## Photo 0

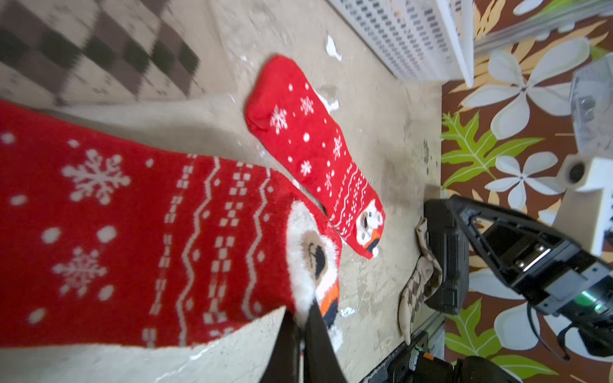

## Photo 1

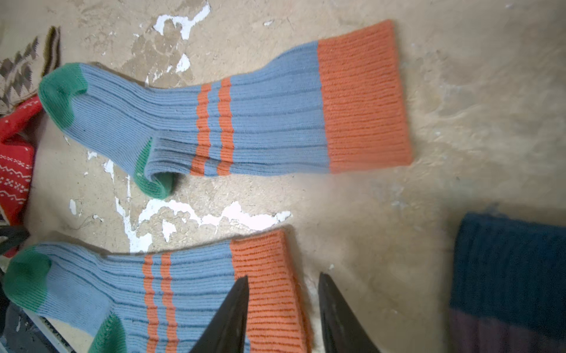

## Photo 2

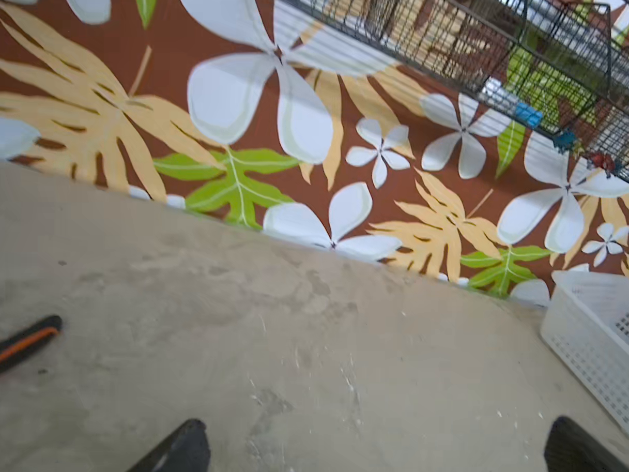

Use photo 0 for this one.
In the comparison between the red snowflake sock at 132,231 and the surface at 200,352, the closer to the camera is the red snowflake sock at 132,231.
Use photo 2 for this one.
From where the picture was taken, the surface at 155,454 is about 8.5 cm away.
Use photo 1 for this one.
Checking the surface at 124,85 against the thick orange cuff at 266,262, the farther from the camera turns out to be the surface at 124,85.
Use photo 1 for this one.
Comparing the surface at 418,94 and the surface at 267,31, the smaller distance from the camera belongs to the surface at 418,94.
